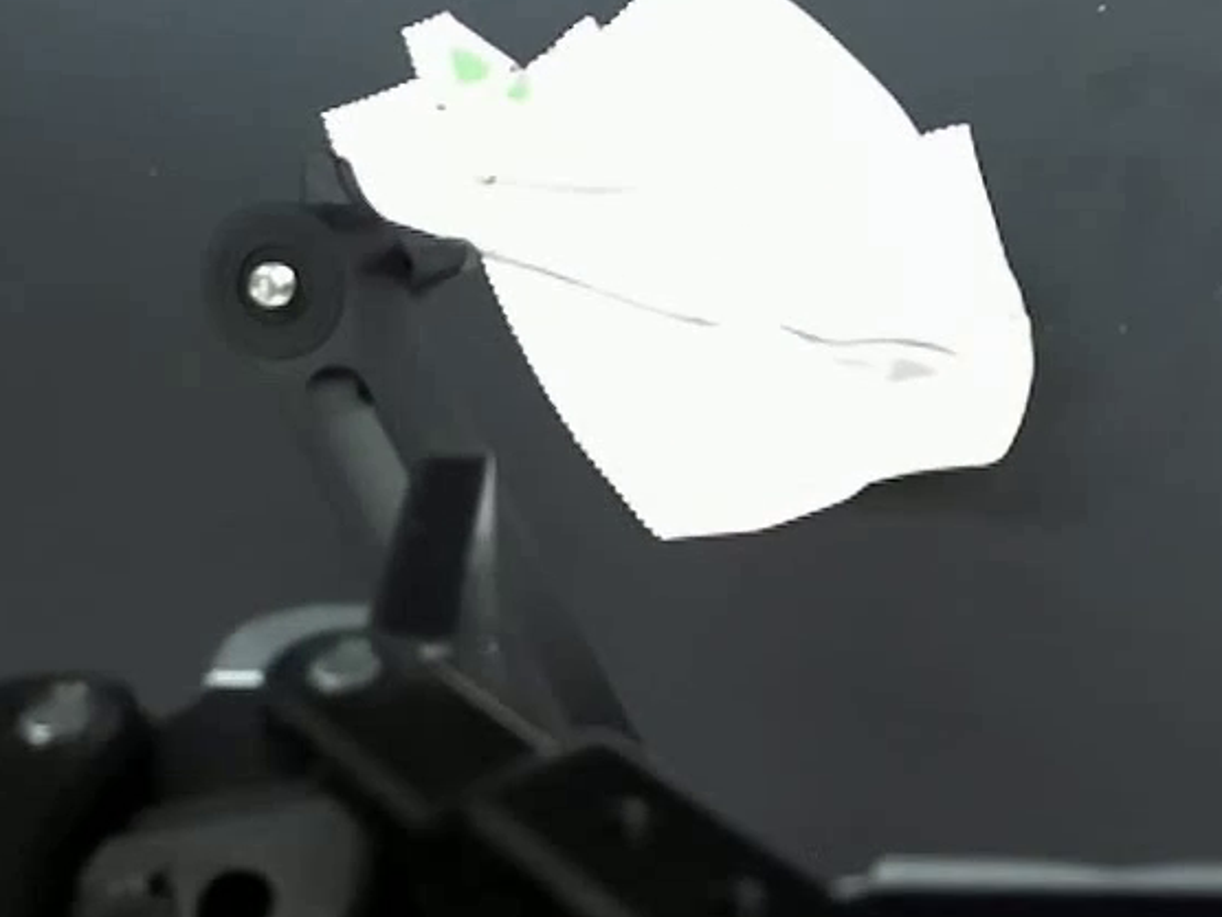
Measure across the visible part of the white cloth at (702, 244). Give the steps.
Physical size ~ 13.1 cm
Endpoints: (539, 383), (884, 91)
Size in the image = sqrt((884 - 539)**2 + (383 - 91)**2) = 452 px
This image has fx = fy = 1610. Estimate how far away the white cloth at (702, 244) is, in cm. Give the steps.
Depth = focal length * physical size / size in the image = 1610 * 13.1 / 452 = 46.7 cm
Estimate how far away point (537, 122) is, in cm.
47.3
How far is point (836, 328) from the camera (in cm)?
46.1
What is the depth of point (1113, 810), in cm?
45.6
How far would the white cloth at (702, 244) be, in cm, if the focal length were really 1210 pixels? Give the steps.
Depth = focal length * physical size / size in the image = 1210 * 13.1 / 452 = 35.1 cm
